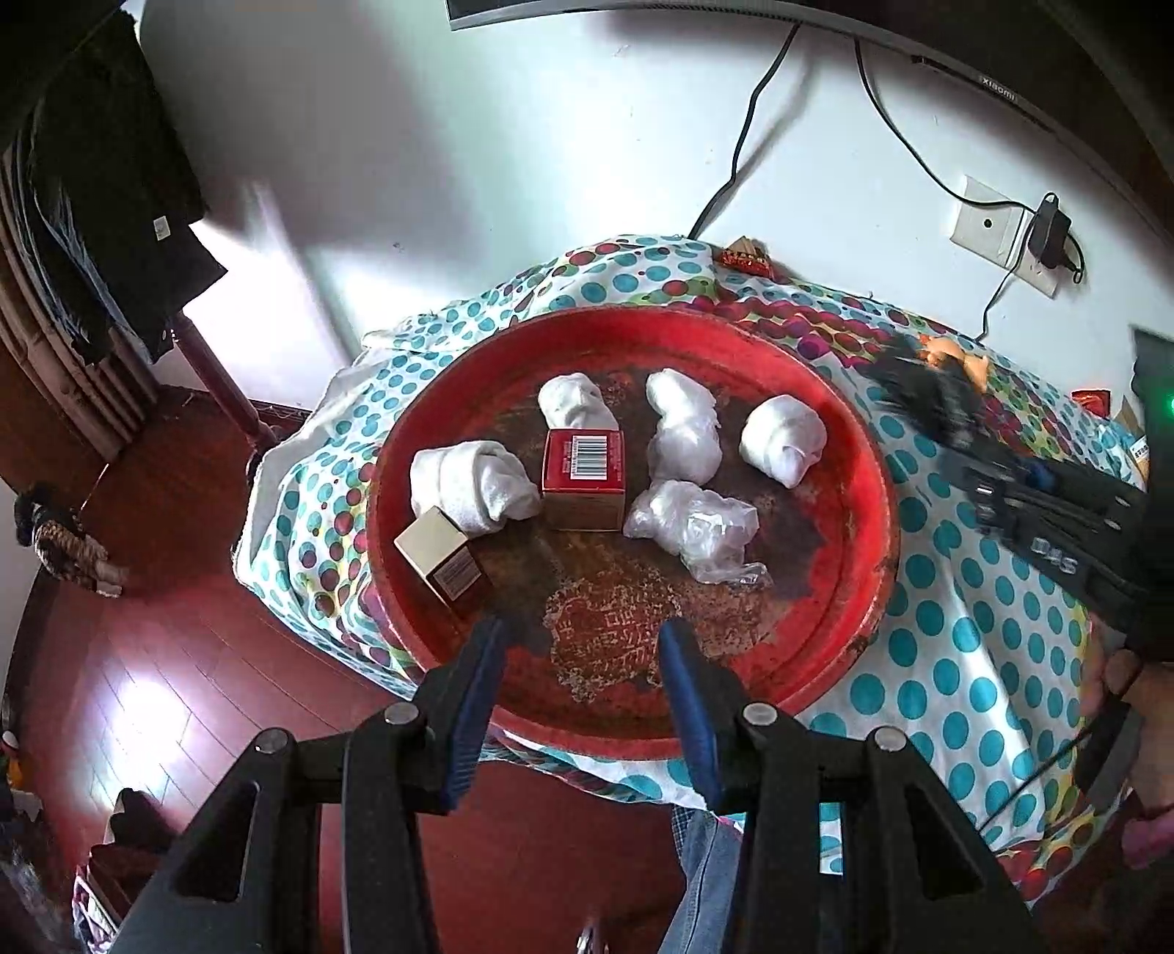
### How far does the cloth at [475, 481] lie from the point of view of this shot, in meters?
0.237 meters

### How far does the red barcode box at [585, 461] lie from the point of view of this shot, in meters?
0.246 meters

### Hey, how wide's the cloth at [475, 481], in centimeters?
7.0 centimeters

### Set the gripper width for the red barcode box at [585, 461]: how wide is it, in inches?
1.7 inches

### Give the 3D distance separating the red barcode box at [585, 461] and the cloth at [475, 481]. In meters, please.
0.061 meters

